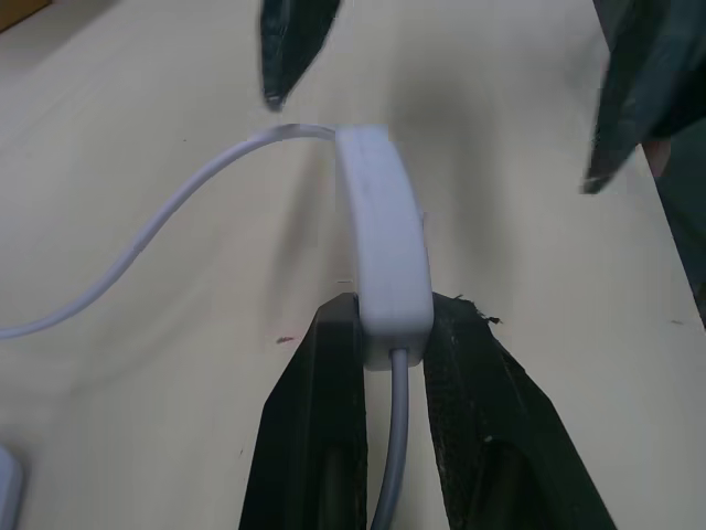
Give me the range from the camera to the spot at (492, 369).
~69mm
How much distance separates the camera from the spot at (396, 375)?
~83mm
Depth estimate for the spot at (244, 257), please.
~207mm
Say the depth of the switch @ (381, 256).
~83mm
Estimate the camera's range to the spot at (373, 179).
~94mm
